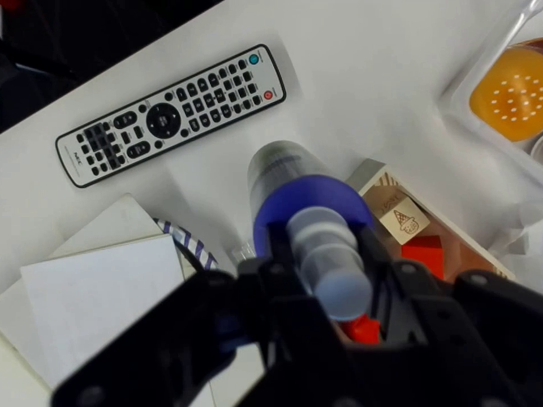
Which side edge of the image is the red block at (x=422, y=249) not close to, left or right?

Left

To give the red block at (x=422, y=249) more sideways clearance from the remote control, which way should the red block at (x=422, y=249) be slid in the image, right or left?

Right

